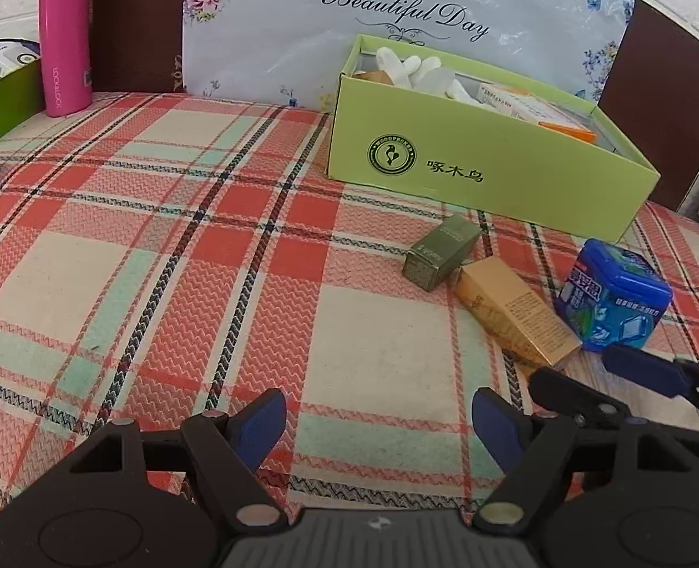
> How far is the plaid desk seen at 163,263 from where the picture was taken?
About 233 mm from the camera.
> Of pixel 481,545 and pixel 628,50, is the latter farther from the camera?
Yes.
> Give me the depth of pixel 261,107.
I'd estimate 410 mm.
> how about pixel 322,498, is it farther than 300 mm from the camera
No.
